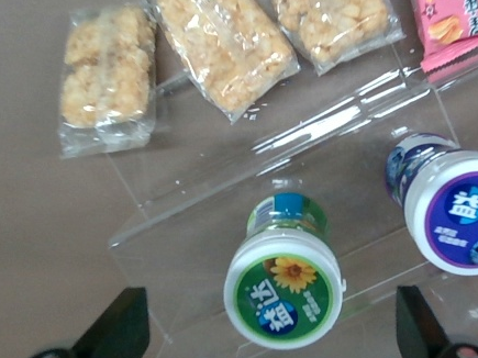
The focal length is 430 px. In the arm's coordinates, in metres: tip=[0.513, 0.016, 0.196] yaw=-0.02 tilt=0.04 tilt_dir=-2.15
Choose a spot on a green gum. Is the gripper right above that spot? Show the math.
Green gum: pixel (284, 284)
Going straight down, the gripper lands at: (282, 253)
Gap right in the picture ≈ 0.000 m
Gap up in the picture ≈ -0.015 m
Picture right, in the arm's axes = (cos(yaw), sin(yaw)) = (cos(-0.02), sin(-0.02)) = (1.000, -0.020)
Picture up, in the arm's axes = (-sin(yaw), cos(yaw)) = (0.020, 1.000)
Move = gap right × picture right + gap up × picture up = 0.000 × (1.000, -0.020) + (-0.015) × (0.020, 1.000) = (0.000, -0.015) m
New position = tip + move = (0.513, 0.016) + (0.000, -0.015) = (0.513, 0.001) m
Distance to move = √(0.000² + (-0.015)²) = 0.015 m
Lined up (within 0.02 m)? 0.015 < 0.02, so yes
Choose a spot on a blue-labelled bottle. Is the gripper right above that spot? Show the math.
Blue-labelled bottle: pixel (471, 214)
Going straight down, the gripper lands at: (282, 253)
Gap right in the picture ≈ 0.083 m
Gap up in the picture ≈ 0.017 m
Picture right, in the arm's axes = (cos(yaw), sin(yaw)) = (cos(-0.02), sin(-0.02)) = (1.000, -0.020)
Picture up, in the arm's axes = (-sin(yaw), cos(yaw)) = (0.020, 1.000)
Move = gap right × picture right + gap up × picture up = 0.083 × (1.000, -0.020) + 0.017 × (0.020, 1.000) = (0.083, 0.015) m
New position = tip + move = (0.513, 0.016) + (0.083, 0.015) = (0.596, 0.031) m
Distance to move = √(0.083² + 0.015²) = 0.084 m
Lined up (within 0.02 m)? 0.084 ≥ 0.02, so no
